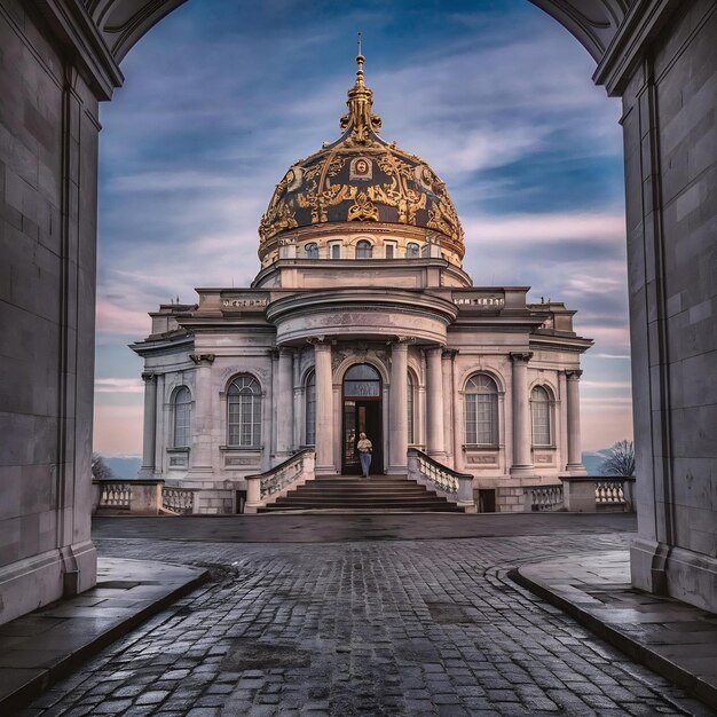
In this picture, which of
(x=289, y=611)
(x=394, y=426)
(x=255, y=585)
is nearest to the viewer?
(x=289, y=611)

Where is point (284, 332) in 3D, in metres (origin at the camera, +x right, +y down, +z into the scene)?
(-2.81, -0.98, 31.25)

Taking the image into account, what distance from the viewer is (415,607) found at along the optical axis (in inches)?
370

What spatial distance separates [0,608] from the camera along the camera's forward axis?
7.63m

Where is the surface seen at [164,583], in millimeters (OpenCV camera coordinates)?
(-2453, 2844, 10375)

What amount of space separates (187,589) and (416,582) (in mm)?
3101

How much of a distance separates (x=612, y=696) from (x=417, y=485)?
864 inches

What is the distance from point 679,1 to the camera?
29.6 ft

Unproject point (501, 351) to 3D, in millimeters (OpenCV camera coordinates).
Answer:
(5889, -307, 33906)

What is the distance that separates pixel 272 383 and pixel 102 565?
21364 millimetres

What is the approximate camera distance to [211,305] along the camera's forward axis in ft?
114

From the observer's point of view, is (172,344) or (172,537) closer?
(172,537)

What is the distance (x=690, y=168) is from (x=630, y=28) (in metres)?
2.19

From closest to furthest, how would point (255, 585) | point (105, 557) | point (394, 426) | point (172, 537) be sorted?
point (255, 585), point (105, 557), point (172, 537), point (394, 426)

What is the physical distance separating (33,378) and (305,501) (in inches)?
730

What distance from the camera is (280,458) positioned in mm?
32156

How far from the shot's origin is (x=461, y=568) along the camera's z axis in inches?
501

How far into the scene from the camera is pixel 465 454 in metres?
33.6

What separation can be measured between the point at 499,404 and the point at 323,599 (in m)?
24.8

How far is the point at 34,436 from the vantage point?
342 inches

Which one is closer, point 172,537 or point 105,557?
point 105,557

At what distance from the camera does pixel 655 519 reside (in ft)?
31.4

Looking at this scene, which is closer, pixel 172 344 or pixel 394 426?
pixel 394 426
